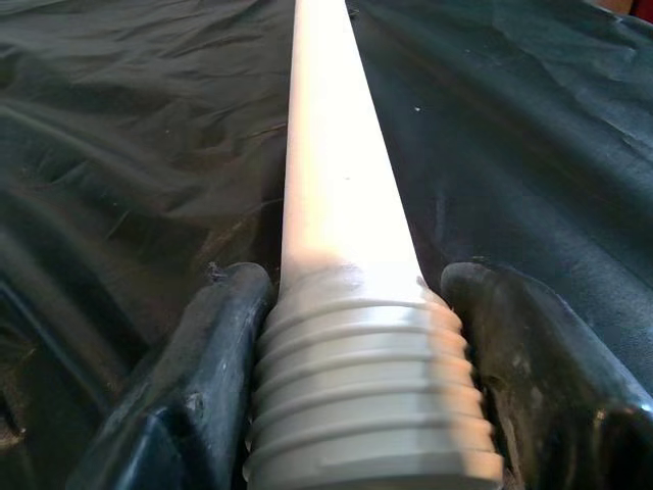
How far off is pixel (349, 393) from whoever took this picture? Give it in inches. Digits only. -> 2.5
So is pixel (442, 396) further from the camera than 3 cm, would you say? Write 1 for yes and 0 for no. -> 1
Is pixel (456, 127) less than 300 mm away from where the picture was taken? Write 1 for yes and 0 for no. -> 1
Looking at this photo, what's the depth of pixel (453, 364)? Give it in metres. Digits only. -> 0.070
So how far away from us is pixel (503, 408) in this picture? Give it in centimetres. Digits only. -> 6.6
